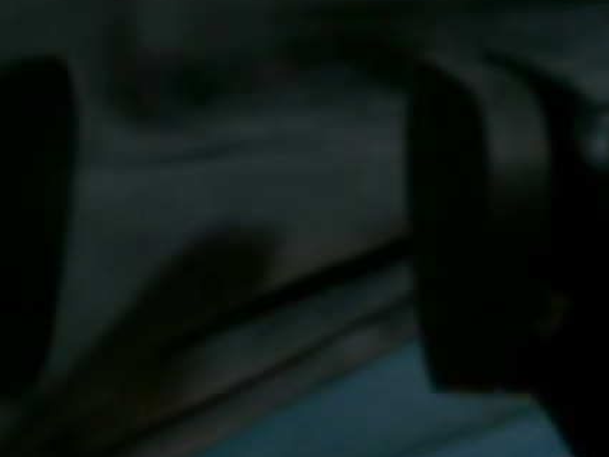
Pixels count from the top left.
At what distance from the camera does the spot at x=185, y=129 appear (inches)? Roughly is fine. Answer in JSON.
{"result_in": 7}
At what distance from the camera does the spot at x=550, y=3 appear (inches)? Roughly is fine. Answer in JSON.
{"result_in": 7}
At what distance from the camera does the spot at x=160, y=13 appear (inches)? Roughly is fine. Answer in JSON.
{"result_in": 7}
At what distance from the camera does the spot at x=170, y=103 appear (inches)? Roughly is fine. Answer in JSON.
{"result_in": 7}
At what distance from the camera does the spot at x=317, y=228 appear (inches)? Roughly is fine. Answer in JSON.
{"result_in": 7}
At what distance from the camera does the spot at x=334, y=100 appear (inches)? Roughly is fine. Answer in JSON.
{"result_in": 7}
